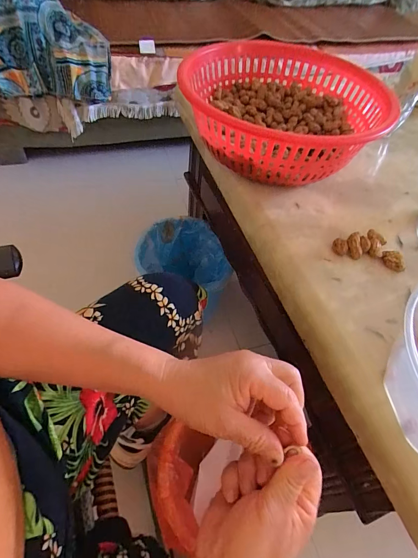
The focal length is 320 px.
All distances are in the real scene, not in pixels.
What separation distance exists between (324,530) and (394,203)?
76.6cm

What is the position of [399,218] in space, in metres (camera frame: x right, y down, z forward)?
(0.301, -0.095, 0.511)

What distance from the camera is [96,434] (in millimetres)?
390

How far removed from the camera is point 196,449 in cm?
60.5

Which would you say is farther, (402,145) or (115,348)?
(402,145)

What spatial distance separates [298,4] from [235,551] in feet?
6.379

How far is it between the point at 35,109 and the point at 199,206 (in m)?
0.703

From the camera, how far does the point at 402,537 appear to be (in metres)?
0.721

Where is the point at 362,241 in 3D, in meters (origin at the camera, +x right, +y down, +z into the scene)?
(0.215, -0.053, 0.452)

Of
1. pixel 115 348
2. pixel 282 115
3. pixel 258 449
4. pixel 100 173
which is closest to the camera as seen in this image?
pixel 258 449

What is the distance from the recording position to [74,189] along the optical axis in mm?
1493

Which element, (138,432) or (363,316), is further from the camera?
(138,432)

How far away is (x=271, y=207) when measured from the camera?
505mm

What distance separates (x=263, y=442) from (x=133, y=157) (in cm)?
139.2

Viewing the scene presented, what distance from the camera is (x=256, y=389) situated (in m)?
0.246

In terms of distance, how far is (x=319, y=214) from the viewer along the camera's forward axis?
511 millimetres

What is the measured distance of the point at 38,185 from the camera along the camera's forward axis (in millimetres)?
1443

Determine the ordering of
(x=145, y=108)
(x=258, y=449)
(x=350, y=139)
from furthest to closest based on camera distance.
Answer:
(x=145, y=108) > (x=350, y=139) > (x=258, y=449)

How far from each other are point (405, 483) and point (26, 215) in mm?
1673

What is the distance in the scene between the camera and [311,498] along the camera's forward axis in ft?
0.801

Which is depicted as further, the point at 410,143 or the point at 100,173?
the point at 100,173

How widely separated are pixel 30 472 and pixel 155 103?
3.912ft

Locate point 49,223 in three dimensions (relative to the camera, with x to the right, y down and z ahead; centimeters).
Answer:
(-77.2, -26.8, 156.7)
